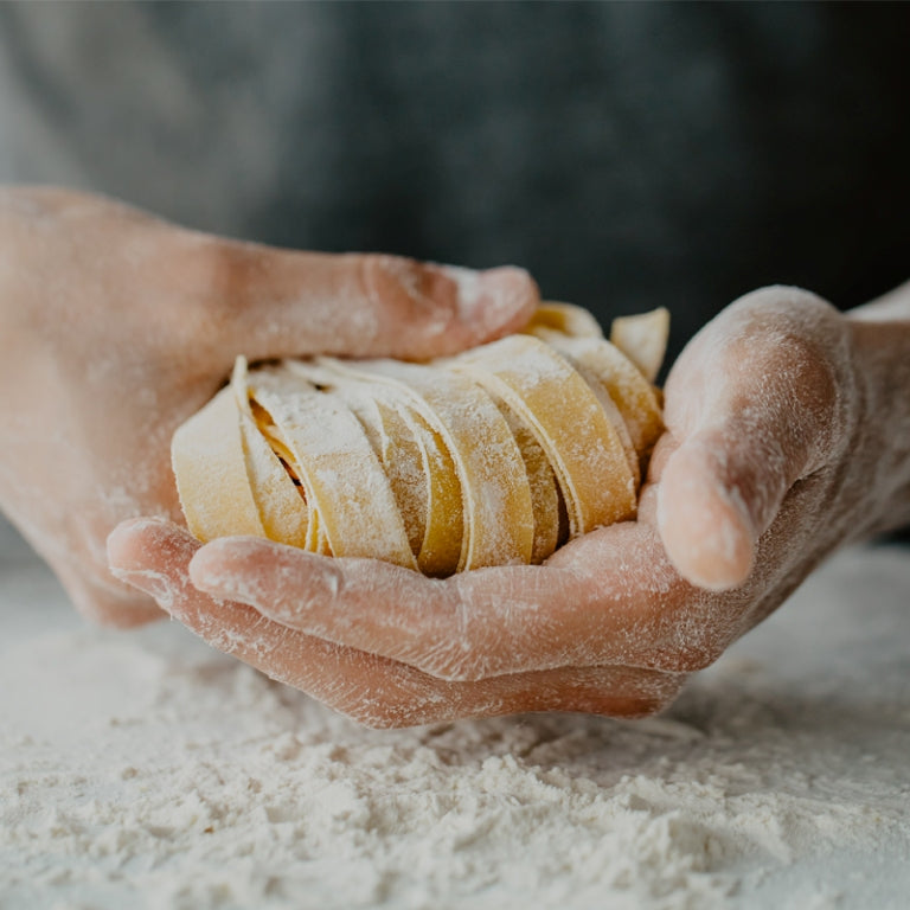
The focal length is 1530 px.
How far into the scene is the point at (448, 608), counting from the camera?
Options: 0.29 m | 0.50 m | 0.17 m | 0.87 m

0.29 m

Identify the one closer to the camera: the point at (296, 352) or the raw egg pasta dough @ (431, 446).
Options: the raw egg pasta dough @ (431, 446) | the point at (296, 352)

the raw egg pasta dough @ (431, 446)

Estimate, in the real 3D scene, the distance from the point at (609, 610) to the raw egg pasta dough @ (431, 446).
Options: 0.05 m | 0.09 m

0.05 m

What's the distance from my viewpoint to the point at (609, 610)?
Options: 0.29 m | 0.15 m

0.29 m

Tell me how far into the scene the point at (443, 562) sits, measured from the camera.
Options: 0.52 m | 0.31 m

0.31 m

